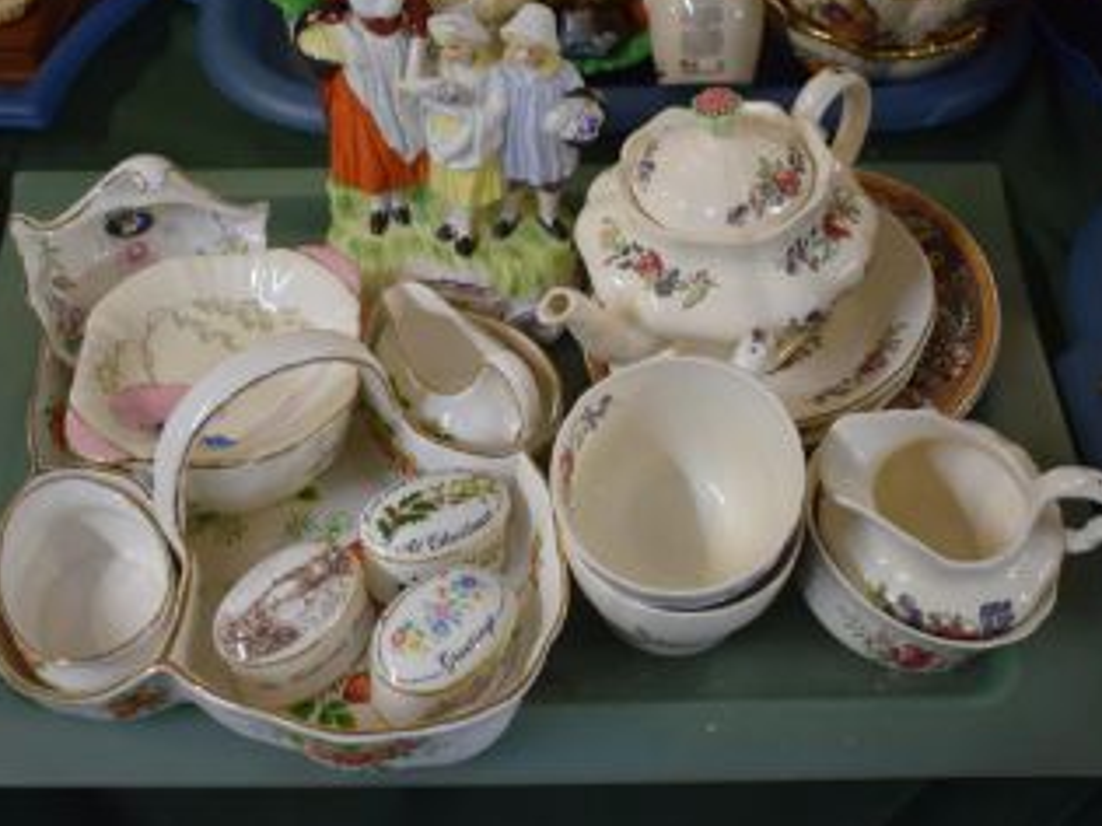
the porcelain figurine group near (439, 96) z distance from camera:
39.7 inches.
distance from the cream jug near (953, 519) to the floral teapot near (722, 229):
6.8 inches.
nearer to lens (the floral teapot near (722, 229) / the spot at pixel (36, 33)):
The floral teapot near (722, 229).
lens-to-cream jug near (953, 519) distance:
39.6 inches.
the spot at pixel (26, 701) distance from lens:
39.2 inches.
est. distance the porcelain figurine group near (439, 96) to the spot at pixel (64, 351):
9.1 inches.
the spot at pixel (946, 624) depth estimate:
37.6 inches.
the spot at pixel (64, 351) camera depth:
42.7 inches.
